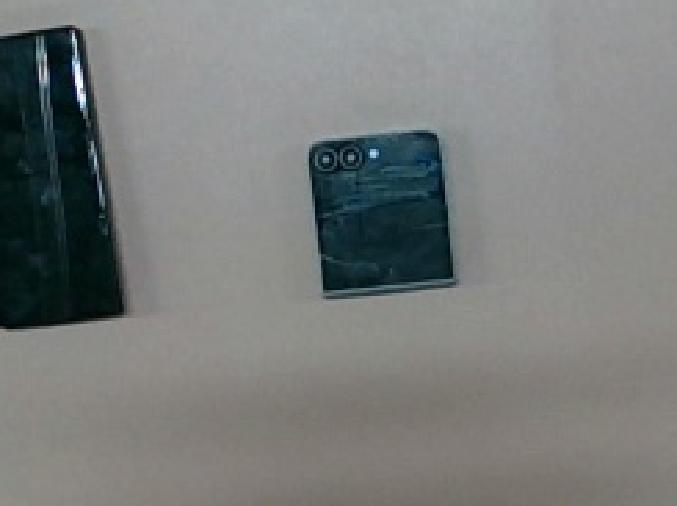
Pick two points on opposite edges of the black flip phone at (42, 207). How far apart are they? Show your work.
True size ≈ 15.5 cm
Endpoints: (15, 37), (61, 321)
Apparent size = √((61 - 15)² + (321 - 37)²) = 288 px
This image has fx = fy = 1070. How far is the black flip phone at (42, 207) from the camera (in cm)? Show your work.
Distance = focal length × true size / apparent size = 1070 × 15.5 / 288 = 57.6 cm
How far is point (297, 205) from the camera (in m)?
0.581
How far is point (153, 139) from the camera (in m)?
0.581
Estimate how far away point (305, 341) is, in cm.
58.9
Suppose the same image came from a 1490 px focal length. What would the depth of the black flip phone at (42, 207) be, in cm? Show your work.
Distance = focal length × true size / apparent size = 1490 × 15.5 / 288 = 80.2 cm
